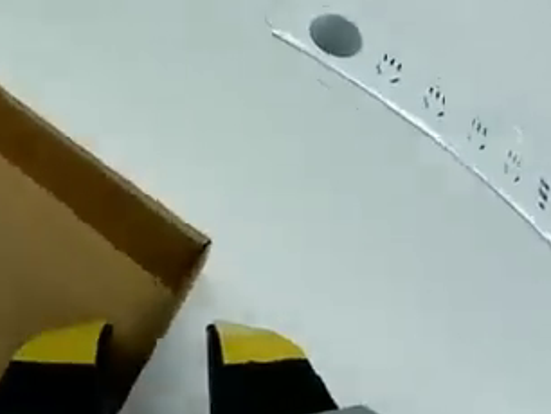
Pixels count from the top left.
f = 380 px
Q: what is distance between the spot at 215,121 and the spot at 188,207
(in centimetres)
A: 5.4 centimetres
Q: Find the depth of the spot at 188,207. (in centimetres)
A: 19.8 centimetres
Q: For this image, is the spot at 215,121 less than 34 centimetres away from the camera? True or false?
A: True
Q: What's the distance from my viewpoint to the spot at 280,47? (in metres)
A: 0.237 metres
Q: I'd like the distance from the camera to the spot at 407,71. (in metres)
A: 0.254 metres
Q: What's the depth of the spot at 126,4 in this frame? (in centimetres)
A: 22.5 centimetres
